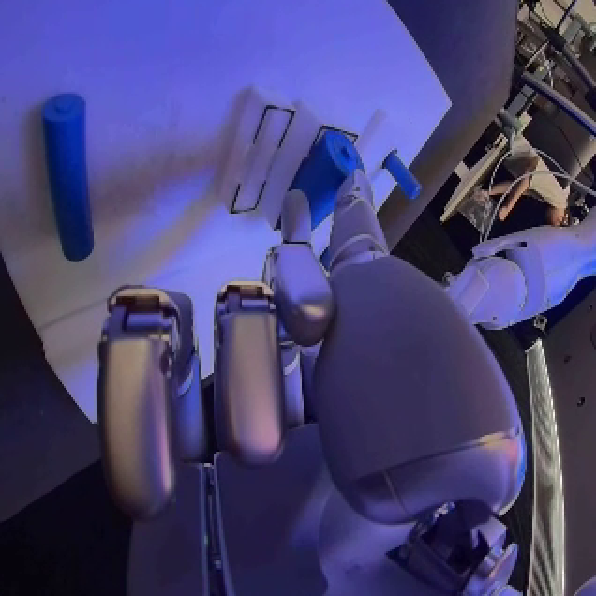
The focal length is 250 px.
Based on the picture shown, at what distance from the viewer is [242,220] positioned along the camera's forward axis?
0.556 ft

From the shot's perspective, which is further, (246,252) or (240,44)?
(246,252)

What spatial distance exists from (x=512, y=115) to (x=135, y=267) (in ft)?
4.835

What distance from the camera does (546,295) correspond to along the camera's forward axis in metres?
0.253

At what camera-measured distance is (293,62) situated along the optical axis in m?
0.100

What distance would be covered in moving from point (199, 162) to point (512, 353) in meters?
2.969

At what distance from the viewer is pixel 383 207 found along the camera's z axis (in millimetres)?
366

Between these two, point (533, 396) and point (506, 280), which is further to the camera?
point (533, 396)

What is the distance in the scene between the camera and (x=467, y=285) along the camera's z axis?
0.282m

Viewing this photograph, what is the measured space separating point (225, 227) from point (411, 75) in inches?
6.83

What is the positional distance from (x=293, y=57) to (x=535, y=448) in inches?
103.10

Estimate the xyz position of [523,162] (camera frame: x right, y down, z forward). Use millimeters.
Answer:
(1443, -696, 1096)

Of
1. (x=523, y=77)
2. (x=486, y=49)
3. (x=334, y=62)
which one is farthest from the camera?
(x=523, y=77)

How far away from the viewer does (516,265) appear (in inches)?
10.58

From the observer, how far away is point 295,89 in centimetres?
11.3

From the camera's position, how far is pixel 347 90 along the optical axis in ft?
0.443

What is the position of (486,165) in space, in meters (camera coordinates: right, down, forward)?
(1.168, -0.662, 1.197)

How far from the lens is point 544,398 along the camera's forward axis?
62.20 inches

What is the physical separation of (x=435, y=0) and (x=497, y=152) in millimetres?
1611

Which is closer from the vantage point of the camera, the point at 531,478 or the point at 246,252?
the point at 246,252

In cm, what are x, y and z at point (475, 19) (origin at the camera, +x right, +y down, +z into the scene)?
(15.9, -21.2, 13.8)

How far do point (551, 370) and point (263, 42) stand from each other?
307.0 cm

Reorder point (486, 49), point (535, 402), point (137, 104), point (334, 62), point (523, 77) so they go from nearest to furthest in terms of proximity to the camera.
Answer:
point (137, 104) → point (334, 62) → point (486, 49) → point (523, 77) → point (535, 402)
